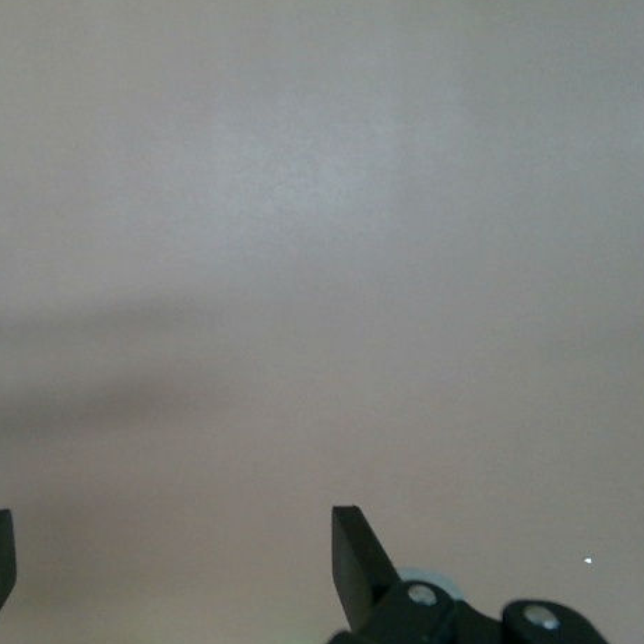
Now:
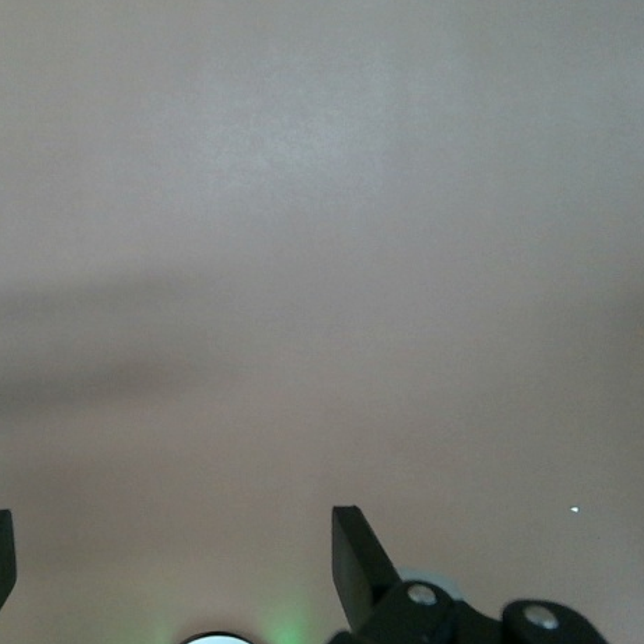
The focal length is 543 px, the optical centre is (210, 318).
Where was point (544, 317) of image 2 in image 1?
[550, 363]
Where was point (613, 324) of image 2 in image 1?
[619, 371]
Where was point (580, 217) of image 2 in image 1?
[583, 265]
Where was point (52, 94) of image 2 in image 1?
[67, 142]
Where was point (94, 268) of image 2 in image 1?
[104, 311]
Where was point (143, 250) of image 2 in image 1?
[152, 294]
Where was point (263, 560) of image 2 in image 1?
[269, 608]
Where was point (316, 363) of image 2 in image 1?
[323, 408]
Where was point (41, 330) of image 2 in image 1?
[49, 372]
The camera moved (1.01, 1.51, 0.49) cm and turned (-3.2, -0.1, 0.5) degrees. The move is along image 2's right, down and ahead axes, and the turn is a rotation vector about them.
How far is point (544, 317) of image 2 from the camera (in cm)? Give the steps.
In image 1: (550, 363)
Lens distortion: small
With the camera's turn undone = (550, 363) rotated by (3.2, 0.1, -0.5) degrees = (551, 330)
Shift in y = 330 - 317 = 13 px
Pixels from centre = 330 - 318 = 12 px
Depth = (focal length · move down - pixels from centre · move ahead) / shift = (543 · 1.51 - 12 · 0.49) / 13 = (819.93 - 5.88) / 13 = 814.05 / 13 = 62.6 cm
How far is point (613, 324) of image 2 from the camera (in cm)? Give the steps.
In image 1: (619, 371)
Lens distortion: too large to triangulate
Estimated depth ≈ 62.3 cm
